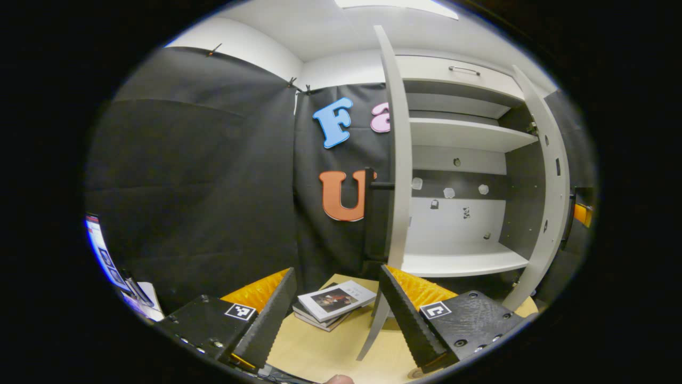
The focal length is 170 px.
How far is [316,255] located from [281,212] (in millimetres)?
418

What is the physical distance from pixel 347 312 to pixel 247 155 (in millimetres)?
865

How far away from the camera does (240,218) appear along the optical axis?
0.676 m

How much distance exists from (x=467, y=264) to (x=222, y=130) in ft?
3.477

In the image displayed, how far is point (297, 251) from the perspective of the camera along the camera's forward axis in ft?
3.173

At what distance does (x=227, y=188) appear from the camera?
62.5 cm

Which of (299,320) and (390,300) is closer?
(390,300)

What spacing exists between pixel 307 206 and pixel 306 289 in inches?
29.30

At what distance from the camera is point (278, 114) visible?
82.4 cm

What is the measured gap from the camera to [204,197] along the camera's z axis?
21.05 inches

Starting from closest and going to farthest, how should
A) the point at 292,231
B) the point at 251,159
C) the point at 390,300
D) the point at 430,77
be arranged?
the point at 390,300
the point at 430,77
the point at 251,159
the point at 292,231

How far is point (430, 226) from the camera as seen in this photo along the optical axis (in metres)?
0.579

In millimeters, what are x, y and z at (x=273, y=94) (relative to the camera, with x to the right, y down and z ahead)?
(-391, -656, 767)

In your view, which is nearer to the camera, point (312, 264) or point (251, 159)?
point (251, 159)

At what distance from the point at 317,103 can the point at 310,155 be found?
0.433 meters

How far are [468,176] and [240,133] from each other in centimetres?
99.8

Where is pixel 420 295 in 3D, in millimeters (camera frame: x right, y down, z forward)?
(50, 72, 81)

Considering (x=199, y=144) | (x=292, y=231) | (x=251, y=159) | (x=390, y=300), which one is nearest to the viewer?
(x=390, y=300)

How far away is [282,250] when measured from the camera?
34.47 inches

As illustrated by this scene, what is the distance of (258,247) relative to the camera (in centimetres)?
75.1

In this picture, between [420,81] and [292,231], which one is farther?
[292,231]

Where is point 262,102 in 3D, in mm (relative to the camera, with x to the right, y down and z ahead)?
(-420, -567, 721)

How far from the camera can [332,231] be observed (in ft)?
3.287
